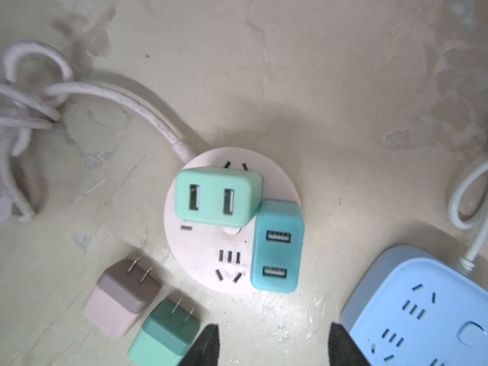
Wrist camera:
Prompt: A rangefinder aimed at the green plug seen at (164, 337) accidentally measured the mint plug seen at (214, 197) instead. Is the resulting reading for the green plug seen at (164, 337) too high or too low?
Options: too high | too low
Response: too low

Prompt: Using a camera frame where z increases straight out from the lens, is the z value of the green plug seen at (164, 337) larger than that of the mint plug seen at (214, 197)?
Options: yes | no
Response: yes

Prompt: Which side edge of the frame is the blue strip seen at (431, 327) farthest from: right or left?
Options: left | right
Response: left

Prompt: Drawing a vertical divider line midway between the pink strip seen at (196, 246) and the blue strip seen at (431, 327), which side of it is the pink strip seen at (196, 246) on, left or right?
Options: right | left
Response: left

Prompt: After the green plug seen at (164, 337) and the teal plug seen at (276, 246) trade places, the teal plug seen at (276, 246) ends up on which side of where it started in the image, left or right?
Options: right | left
Response: left

Prompt: If the pink plug seen at (119, 299) were pushed straight toward the mint plug seen at (214, 197), which way would it move from the camera's view, right or left?
Options: left | right
Response: right

